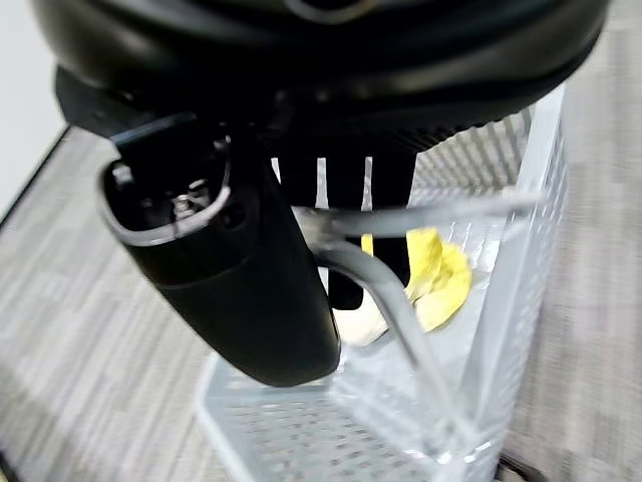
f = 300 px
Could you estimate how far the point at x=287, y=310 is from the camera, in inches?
Looks like 2.7 in.

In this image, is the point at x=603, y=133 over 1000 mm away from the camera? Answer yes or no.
no

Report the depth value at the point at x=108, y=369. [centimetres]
I'd estimate 105.3 cm.

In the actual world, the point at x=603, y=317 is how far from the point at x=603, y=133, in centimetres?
Approximately 40.0 cm.

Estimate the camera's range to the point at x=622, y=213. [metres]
I'd estimate 0.558 m.

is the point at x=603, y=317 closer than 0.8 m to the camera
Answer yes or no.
yes

